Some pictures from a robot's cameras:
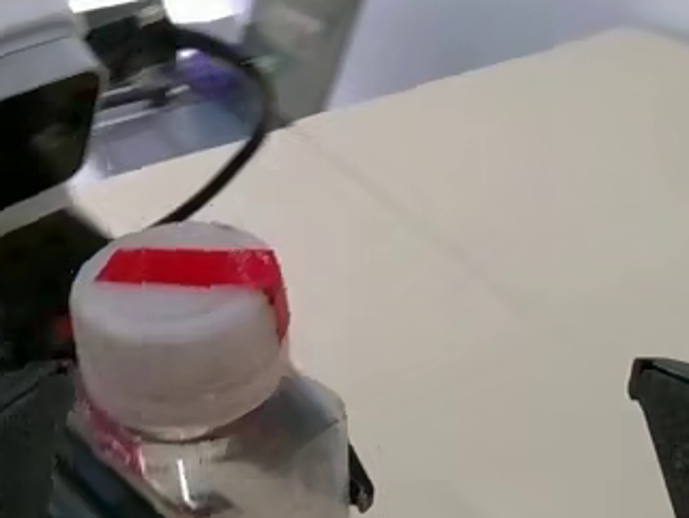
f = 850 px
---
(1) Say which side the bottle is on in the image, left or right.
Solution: left
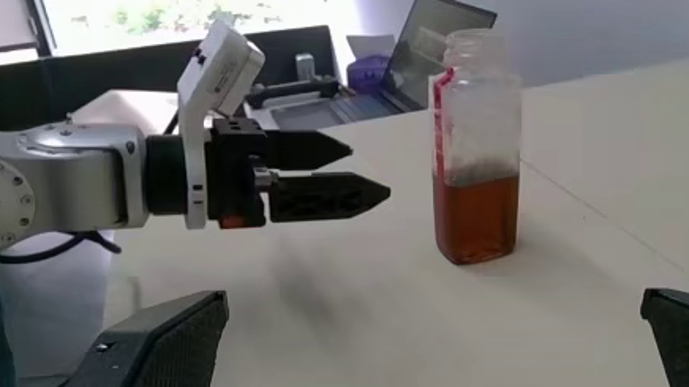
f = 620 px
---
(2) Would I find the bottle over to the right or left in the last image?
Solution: right
